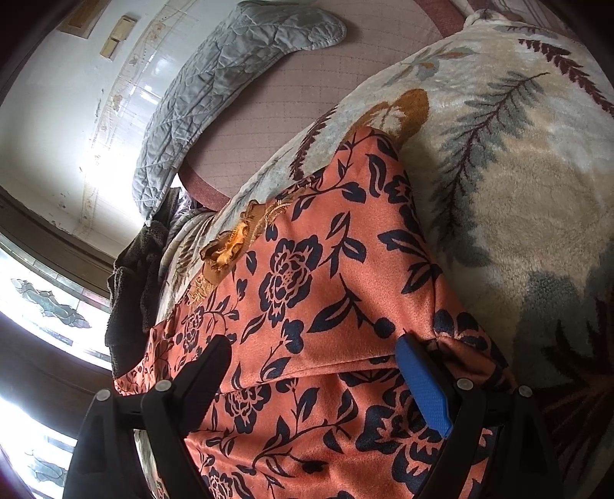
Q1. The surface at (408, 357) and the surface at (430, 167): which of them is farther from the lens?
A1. The surface at (430, 167) is deeper.

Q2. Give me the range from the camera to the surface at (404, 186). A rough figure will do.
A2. 5 in.

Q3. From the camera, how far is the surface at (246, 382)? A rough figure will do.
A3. 6 in or so.

